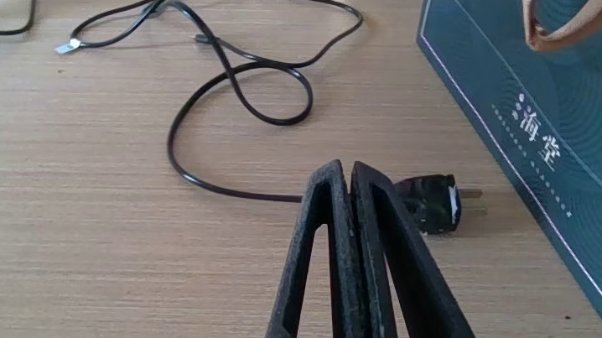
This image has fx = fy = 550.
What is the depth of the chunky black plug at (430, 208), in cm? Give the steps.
Physical size ≈ 3.2 cm
Opposite edges: (424, 175), (436, 234)
Size in the image = √((436 − 424)² + (234 − 175)²) = 60 px
Distance from the camera = focal length × physical size / size in the image = 550 × 3.2 / 60 = 29.3 cm
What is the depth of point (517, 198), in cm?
30.7
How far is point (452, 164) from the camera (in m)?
0.324
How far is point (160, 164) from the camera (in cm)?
32.4
